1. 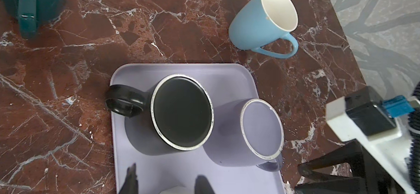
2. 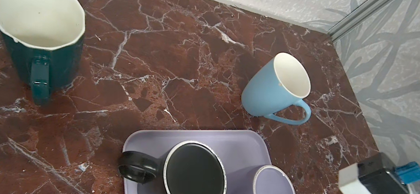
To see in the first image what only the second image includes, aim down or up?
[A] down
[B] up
[B] up
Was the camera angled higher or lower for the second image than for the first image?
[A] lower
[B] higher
[B] higher
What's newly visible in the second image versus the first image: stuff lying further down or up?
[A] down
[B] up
[B] up
